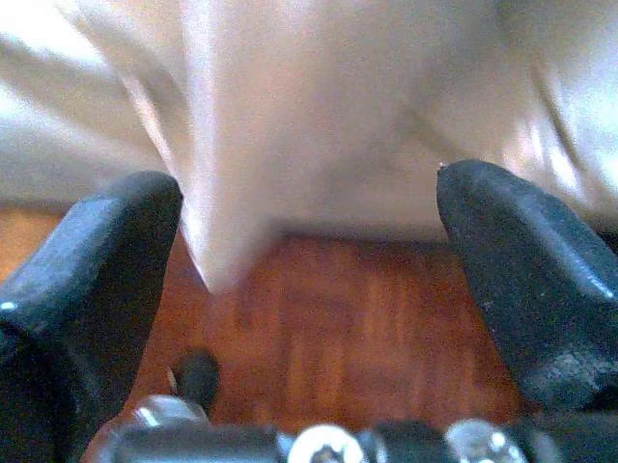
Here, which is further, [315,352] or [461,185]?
[315,352]

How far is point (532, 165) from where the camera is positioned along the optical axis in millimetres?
223

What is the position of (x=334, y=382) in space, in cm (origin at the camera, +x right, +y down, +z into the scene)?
(4.4, 27.8, 68.0)

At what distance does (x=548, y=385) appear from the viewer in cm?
6.2

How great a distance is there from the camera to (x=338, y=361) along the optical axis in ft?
2.240

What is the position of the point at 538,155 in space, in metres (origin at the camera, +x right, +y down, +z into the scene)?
(0.134, -0.042, 0.222)

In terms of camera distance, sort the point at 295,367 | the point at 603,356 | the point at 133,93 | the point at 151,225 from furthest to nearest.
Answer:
the point at 295,367
the point at 133,93
the point at 151,225
the point at 603,356

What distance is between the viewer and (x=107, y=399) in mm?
65

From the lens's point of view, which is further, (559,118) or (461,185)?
(559,118)

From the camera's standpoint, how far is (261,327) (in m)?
0.672

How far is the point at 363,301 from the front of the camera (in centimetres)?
68.7

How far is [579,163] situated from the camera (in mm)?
221

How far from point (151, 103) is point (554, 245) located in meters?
0.213

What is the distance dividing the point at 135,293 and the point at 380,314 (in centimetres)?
65.2

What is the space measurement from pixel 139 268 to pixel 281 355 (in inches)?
25.22

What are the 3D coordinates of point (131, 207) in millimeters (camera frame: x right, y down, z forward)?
(-34, -4, 72)

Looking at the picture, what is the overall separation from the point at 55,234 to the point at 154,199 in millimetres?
22

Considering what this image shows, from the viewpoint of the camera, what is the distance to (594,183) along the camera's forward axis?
0.729 feet

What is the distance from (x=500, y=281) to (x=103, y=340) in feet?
0.237

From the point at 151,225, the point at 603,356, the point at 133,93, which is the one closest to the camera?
the point at 603,356

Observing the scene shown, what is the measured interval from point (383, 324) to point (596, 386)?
0.660 metres

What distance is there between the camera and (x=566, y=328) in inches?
2.30

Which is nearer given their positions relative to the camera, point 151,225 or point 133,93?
point 151,225
